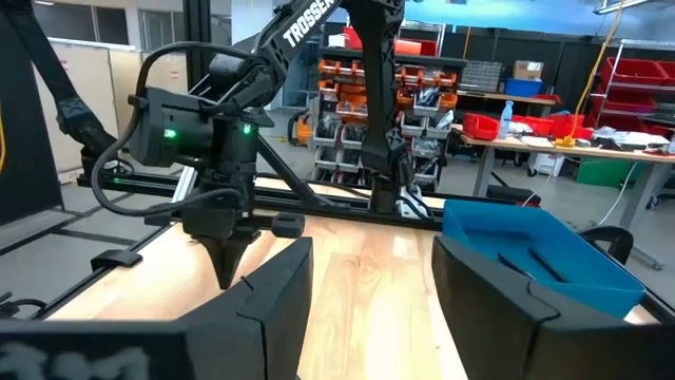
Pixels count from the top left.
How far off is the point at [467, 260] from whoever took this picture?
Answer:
Close to 0.09m.
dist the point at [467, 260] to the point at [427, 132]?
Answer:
~2.06m
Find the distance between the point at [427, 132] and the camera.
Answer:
Looks like 2.05m.
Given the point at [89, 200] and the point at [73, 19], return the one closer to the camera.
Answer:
the point at [89, 200]
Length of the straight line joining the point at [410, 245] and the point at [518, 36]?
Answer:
roughly 4.04m
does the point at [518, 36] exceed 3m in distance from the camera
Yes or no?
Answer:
yes
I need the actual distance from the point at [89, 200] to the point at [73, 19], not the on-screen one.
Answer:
~2.41m
